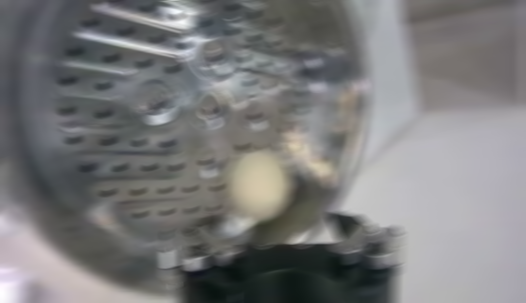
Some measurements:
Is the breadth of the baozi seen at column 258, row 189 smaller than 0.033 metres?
no

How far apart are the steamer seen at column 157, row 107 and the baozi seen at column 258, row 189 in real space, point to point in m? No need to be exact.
0.13 metres

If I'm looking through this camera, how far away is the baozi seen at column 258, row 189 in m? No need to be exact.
0.28 metres

